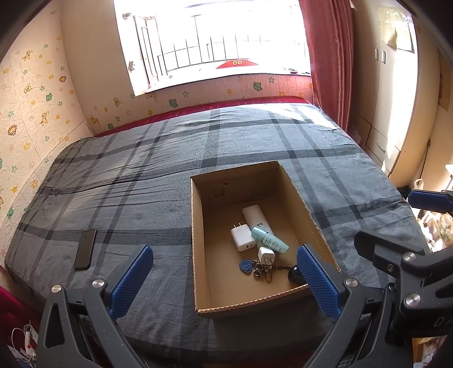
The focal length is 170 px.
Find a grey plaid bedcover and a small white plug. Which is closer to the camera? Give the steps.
Grey plaid bedcover: pixel (123, 184), depth ≈ 63.0 cm
Small white plug: pixel (241, 234), depth ≈ 37.5 cm
Comparison: 37.5 < 63.0
Answer: small white plug
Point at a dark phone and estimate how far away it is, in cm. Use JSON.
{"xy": [82, 262], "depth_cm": 37.4}
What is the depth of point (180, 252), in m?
0.394
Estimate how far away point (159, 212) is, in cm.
49.9
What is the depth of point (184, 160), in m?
0.670
